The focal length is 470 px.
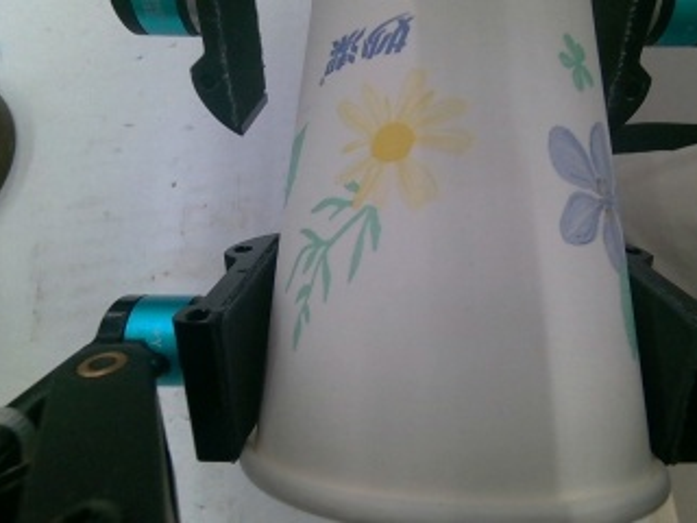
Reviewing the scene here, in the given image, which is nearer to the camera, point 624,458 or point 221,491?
point 624,458

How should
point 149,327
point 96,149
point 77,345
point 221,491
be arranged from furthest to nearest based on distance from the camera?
point 96,149
point 77,345
point 221,491
point 149,327

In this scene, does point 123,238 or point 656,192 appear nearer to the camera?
point 123,238

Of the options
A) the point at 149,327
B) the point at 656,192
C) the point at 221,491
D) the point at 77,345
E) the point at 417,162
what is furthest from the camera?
the point at 656,192

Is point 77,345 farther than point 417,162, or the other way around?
point 77,345

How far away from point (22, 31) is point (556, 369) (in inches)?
13.48

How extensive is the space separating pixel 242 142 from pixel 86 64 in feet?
0.349

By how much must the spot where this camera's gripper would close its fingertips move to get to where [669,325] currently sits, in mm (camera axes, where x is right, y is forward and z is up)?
(28, -46, -2)

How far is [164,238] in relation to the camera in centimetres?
23.7

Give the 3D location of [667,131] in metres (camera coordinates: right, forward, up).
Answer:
(0.321, 0.445, 0.130)

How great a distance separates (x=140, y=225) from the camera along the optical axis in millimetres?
240

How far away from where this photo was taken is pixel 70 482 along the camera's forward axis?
0.050m

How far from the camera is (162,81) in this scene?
0.264 meters

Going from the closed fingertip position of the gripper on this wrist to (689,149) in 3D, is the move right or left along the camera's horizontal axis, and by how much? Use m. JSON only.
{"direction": "right", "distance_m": 0.262}

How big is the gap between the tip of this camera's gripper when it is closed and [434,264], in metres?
0.058

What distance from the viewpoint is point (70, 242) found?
0.242 m

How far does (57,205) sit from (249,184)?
9.7 cm

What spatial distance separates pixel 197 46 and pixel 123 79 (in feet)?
0.143

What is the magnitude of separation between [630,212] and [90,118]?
1.201ft

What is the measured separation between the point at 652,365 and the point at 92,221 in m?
0.248

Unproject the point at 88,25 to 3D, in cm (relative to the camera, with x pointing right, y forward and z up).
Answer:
(-14.7, 28.1, 13.4)

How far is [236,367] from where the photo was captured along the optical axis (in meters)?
0.074

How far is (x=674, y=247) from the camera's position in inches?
13.16

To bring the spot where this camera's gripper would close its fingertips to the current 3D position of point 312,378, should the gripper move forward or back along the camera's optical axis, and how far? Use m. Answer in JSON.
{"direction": "back", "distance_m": 0.050}

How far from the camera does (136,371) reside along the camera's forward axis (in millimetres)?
69

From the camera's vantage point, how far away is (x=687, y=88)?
2.626ft

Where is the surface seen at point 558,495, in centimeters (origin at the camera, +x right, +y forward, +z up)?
(2.5, 5.3, -2.8)
